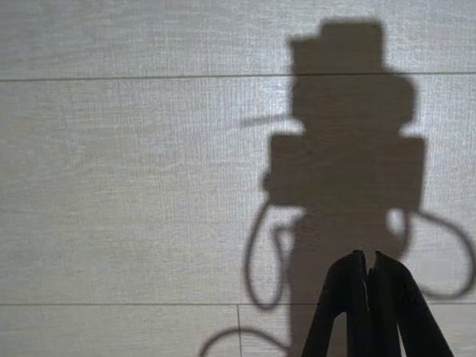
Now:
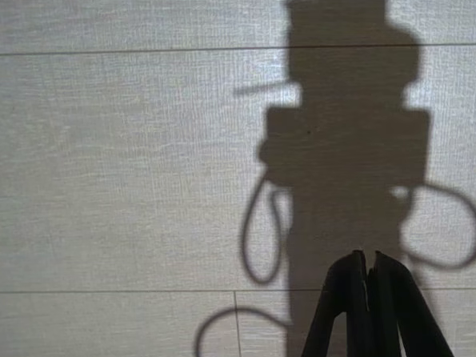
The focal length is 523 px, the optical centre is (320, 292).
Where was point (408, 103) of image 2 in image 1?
[404, 129]
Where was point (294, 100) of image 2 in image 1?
[297, 128]
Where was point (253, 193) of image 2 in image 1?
[257, 210]
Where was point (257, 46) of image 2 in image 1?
[262, 73]
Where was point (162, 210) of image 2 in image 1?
[170, 226]
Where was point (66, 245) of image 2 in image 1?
[77, 259]
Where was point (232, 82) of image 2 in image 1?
[239, 106]
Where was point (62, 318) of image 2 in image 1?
[71, 330]
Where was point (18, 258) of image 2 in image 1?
[31, 271]
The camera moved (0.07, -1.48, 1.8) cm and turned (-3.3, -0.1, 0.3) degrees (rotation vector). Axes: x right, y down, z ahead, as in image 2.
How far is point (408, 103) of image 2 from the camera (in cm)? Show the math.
Match in image 1: (404, 129)
Lens distortion: small
Without the rotation = (404, 129) rotated by (3.3, 0.1, -0.3) degrees = (406, 95)
Parallax in y = 95 - 103 = -8 px, too small to triangulate
Depth: about 39.9 cm
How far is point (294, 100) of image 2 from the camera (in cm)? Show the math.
Match in image 1: (297, 128)
Lens distortion: small
Without the rotation = (297, 128) rotated by (3.3, 0.1, -0.3) degrees = (297, 94)
Parallax in y = 94 - 100 = -6 px, too small to triangulate
Depth: about 40.0 cm
